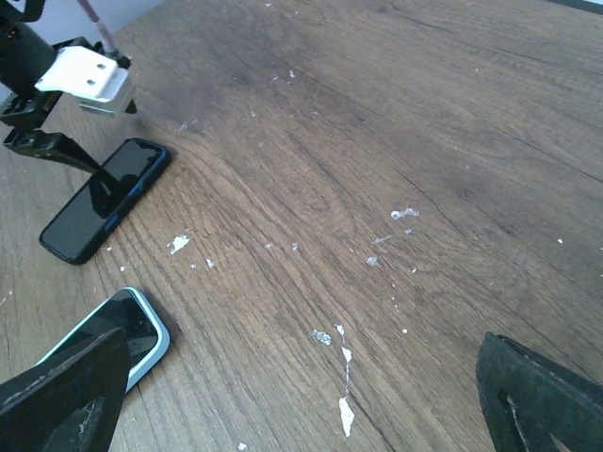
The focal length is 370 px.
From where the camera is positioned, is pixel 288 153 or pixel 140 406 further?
pixel 288 153

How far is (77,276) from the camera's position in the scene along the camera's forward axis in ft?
1.137

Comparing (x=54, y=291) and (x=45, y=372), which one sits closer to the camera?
(x=45, y=372)

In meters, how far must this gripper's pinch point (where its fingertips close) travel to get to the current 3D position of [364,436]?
0.155

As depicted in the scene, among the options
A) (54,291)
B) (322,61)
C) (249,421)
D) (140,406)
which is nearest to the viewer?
(249,421)

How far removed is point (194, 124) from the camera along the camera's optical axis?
0.423 m

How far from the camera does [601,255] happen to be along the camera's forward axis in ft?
0.766

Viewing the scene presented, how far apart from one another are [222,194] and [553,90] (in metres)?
0.308

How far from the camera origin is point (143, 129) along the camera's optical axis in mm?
446

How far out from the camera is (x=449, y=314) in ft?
0.786

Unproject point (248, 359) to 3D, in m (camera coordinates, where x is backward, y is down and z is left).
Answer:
(-0.260, 0.095, 0.036)

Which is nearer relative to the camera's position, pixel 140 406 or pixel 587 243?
pixel 587 243

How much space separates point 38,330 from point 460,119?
0.421 m

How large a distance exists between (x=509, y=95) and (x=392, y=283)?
0.208m

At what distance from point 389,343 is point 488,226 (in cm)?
11.2

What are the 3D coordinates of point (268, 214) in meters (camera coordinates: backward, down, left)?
(-0.324, -0.010, 0.027)

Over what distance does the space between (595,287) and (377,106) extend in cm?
23.2

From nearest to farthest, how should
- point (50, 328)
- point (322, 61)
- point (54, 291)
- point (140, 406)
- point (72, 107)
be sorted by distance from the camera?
point (140, 406)
point (50, 328)
point (54, 291)
point (322, 61)
point (72, 107)

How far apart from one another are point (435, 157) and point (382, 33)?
202mm

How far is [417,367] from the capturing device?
228mm

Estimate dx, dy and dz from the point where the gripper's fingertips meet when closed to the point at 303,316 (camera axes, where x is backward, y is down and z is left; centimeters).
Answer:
(-17.0, 3.1, -0.1)

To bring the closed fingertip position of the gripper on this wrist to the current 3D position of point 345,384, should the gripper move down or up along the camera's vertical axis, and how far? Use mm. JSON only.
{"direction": "down", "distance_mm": 67}

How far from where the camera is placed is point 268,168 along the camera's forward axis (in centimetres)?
35.4

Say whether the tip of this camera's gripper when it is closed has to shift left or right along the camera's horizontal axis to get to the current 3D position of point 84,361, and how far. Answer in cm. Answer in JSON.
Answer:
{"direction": "left", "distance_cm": 4.7}

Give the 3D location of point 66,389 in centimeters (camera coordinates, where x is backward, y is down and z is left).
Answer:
(-7.1, 3.2, 4.6)

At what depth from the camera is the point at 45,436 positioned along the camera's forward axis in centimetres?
6.6

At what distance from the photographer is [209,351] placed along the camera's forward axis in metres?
0.271
